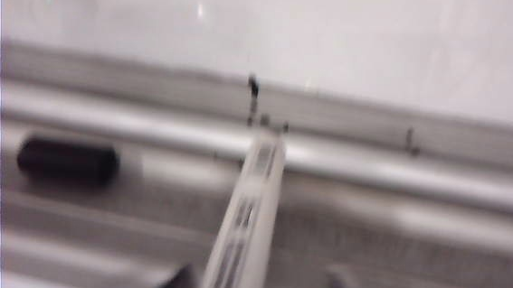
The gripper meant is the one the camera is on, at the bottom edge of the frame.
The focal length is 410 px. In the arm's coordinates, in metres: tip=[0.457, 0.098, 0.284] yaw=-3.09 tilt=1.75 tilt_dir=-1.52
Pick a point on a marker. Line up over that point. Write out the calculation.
Marker: at (245, 238)
Spot straight below the gripper: (256, 278)
Gap right in the picture ~ -0.004 m
Gap up in the picture ~ 0.013 m
Picture right, in the arm's axes = (cos(yaw), sin(yaw)) = (cos(-3.09), sin(-3.09)) = (-0.999, -0.052)
Picture up, in the arm's axes = (-sin(yaw), cos(yaw)) = (0.052, -0.999)
Move = gap right * picture right + gap up * picture up = -0.004 * (-0.999, -0.052) + 0.013 * (0.052, -0.999) = (0.005, -0.013) m
New position = tip + move = (0.457, 0.098) + (0.005, -0.013) = (0.462, 0.085) m
Distance to move = sqrt(0.005**2 + (-0.013)**2) = 0.014 m
Lined up before moving (within 0.02 m)? 0.014 < 0.02, so yes
